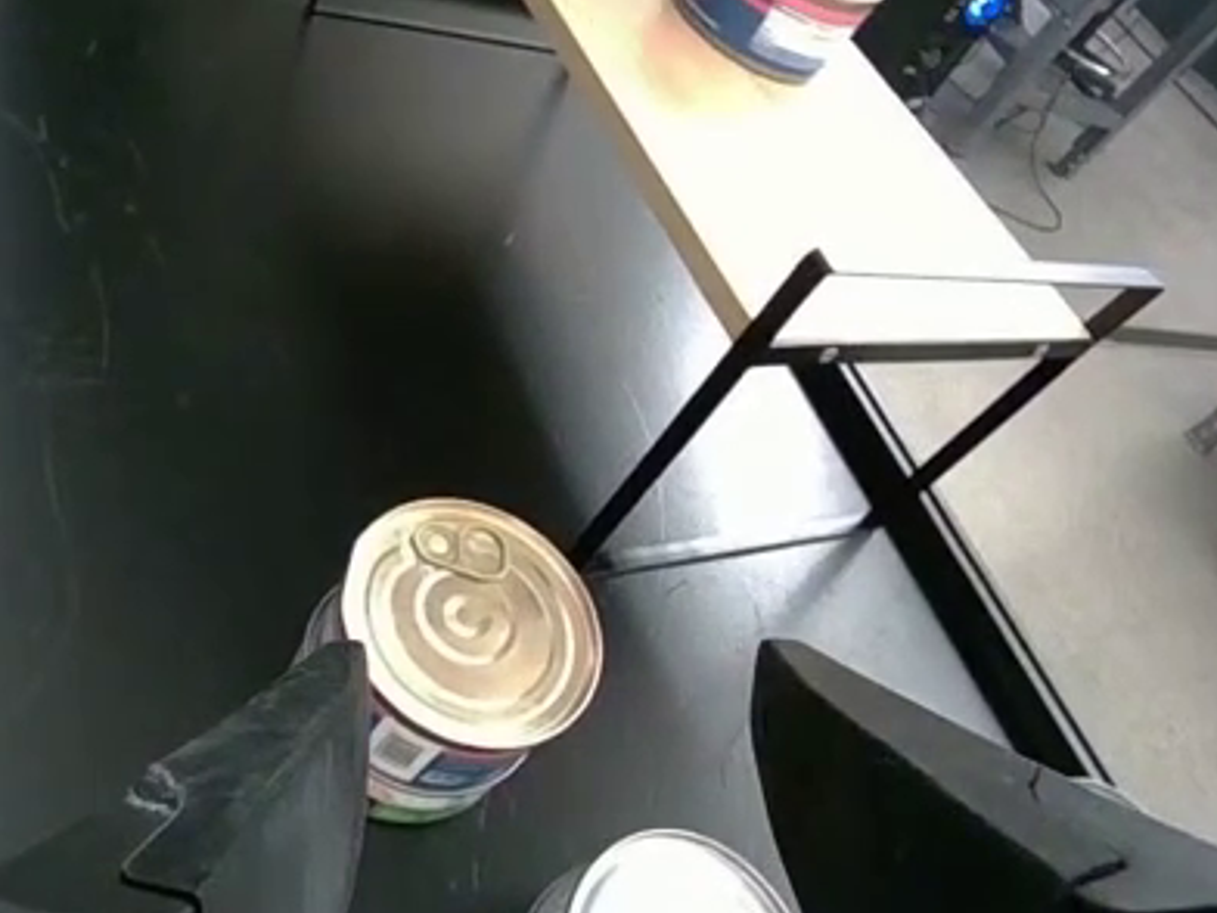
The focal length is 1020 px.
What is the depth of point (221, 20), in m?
0.575
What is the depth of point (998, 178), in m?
3.049
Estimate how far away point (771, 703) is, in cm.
10.1
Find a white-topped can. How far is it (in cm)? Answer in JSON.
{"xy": [464, 600], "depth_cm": 31.6}
